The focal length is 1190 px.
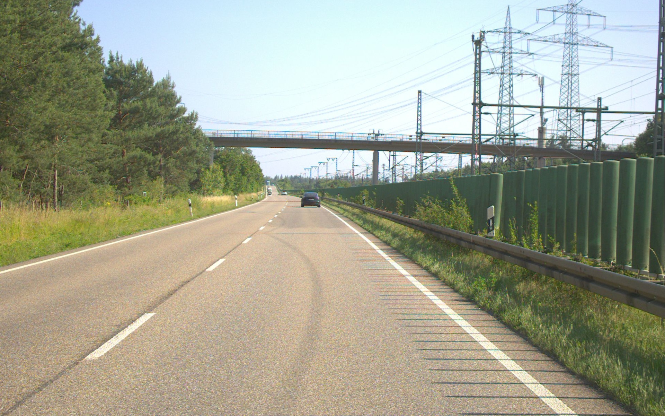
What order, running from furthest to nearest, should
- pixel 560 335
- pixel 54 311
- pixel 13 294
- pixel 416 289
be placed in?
pixel 416 289, pixel 13 294, pixel 54 311, pixel 560 335

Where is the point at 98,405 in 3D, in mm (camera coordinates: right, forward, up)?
(-1646, 8415, -1422)

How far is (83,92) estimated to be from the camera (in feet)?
160

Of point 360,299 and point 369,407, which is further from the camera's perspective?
point 360,299

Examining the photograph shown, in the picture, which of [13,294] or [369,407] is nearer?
[369,407]

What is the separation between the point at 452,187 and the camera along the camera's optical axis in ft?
104

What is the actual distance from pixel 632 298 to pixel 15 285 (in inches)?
422

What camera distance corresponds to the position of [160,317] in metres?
14.2

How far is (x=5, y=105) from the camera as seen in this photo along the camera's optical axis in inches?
1614

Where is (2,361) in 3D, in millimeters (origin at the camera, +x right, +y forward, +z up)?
(-2939, 10628, -1399)

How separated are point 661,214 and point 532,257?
5811 millimetres

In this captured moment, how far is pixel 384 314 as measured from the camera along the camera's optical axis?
1492 centimetres

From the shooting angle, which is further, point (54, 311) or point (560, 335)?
point (54, 311)

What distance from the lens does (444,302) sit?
1661 cm

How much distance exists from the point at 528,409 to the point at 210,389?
2.46 metres

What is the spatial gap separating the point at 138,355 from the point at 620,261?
6.06 metres

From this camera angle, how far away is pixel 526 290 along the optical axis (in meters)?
16.7

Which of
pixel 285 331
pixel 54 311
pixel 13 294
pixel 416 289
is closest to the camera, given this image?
pixel 285 331

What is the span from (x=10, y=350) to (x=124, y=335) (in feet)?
4.70

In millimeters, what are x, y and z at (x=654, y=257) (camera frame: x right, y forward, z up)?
(3451, 12641, -569)

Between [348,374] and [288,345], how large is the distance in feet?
6.32

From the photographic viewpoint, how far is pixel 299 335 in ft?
41.4

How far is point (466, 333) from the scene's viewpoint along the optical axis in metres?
13.0
